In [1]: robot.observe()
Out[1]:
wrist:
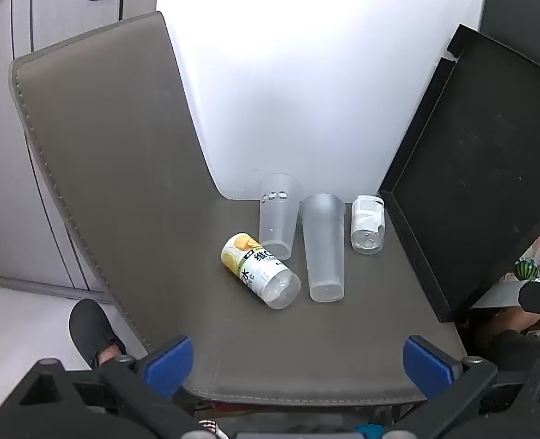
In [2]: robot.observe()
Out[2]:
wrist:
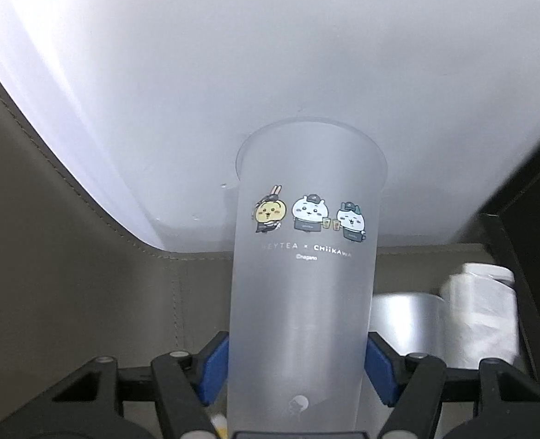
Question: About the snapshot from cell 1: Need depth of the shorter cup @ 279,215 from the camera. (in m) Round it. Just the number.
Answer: 0.58

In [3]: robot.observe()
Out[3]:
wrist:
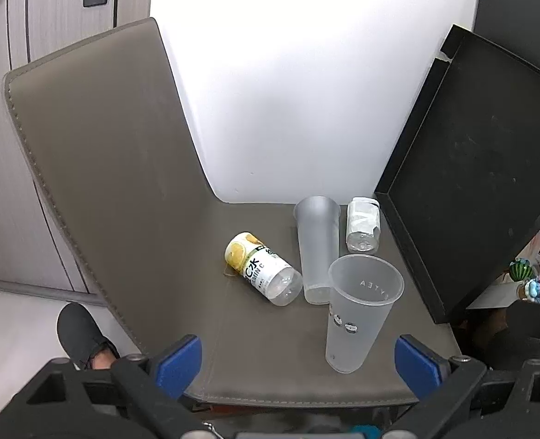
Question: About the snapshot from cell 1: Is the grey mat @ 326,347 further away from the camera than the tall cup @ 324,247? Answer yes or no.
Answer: No.

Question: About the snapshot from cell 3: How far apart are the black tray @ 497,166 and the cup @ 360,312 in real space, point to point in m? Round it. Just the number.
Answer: 0.31

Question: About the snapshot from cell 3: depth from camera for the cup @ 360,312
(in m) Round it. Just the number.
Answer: 0.34

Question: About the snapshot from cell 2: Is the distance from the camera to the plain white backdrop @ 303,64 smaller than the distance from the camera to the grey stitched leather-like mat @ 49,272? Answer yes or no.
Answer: No.

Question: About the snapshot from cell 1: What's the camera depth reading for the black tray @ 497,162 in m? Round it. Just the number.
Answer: 0.44

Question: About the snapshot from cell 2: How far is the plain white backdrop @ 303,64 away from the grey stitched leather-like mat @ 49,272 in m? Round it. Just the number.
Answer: 0.20

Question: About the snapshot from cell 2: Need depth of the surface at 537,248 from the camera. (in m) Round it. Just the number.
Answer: 0.28

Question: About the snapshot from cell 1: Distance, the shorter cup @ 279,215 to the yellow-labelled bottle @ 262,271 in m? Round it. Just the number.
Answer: 0.12

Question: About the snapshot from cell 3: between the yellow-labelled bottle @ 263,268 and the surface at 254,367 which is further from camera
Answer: yellow-labelled bottle @ 263,268

